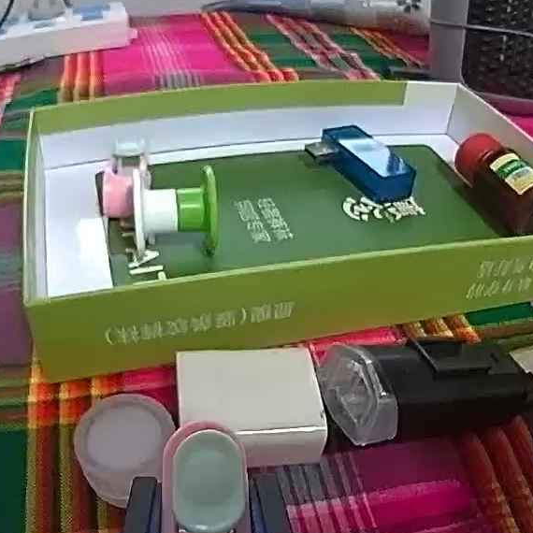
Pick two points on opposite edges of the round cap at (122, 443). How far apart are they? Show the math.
Physical span ≈ 2.8 cm
Edges: (85, 477), (164, 406)
Apparent span = sqrt((164 - 85)^2 + (477 - 406)^2) = 106 px
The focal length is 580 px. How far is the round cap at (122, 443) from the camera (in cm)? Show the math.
Depth = focal length * physical span / apparent span = 580 * 2.8 / 106 = 15.3 cm
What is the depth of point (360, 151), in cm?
25.6
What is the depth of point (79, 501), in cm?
15.4
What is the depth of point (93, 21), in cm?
41.1
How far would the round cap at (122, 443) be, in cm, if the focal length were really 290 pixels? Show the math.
Depth = focal length * physical span / apparent span = 290 * 2.8 / 106 = 7.7 cm
